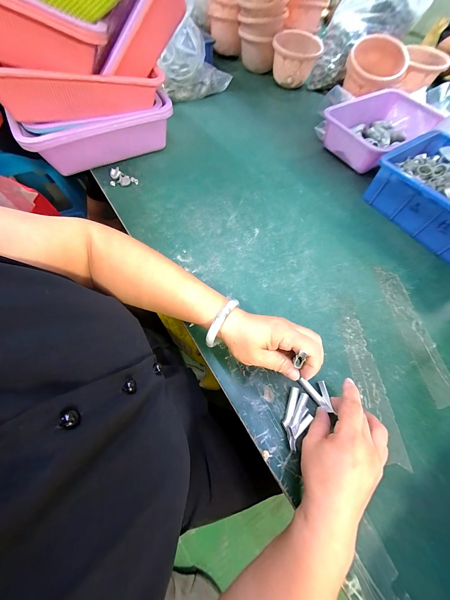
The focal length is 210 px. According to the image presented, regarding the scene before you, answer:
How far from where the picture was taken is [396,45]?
59.2cm

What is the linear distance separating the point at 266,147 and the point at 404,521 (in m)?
0.738

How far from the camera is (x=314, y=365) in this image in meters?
0.218

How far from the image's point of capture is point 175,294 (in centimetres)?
25.0

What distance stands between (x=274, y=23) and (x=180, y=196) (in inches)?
28.15

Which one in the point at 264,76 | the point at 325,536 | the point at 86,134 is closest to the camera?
the point at 325,536

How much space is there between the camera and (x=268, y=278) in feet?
1.233

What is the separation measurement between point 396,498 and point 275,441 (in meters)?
0.149

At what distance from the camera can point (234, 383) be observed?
29.8 cm

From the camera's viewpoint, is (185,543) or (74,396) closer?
(74,396)

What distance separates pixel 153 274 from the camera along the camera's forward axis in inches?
9.90

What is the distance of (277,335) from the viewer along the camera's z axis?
0.733 ft

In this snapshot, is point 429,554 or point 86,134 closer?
point 429,554

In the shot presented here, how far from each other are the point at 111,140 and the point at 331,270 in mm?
501

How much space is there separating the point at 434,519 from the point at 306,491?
0.568ft

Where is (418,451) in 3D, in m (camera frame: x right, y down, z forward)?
(0.246, 0.193, 0.269)

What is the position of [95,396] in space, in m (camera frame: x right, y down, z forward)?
(-0.091, 0.068, 0.149)

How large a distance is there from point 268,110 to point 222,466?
0.929 meters

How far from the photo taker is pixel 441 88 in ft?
1.776

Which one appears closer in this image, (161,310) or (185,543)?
(161,310)

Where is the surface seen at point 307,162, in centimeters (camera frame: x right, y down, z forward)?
(21.2, -35.2, 54.2)

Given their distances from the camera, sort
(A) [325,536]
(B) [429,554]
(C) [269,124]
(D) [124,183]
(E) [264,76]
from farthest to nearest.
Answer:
1. (E) [264,76]
2. (C) [269,124]
3. (D) [124,183]
4. (B) [429,554]
5. (A) [325,536]

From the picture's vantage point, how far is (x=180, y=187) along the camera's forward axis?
0.476m
